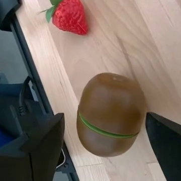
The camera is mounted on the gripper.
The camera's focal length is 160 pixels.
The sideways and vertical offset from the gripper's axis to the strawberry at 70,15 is 27 mm left and 68 mm up.
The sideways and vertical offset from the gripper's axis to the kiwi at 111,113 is 4 mm right and 3 mm up.
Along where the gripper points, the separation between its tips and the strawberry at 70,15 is 57 mm.
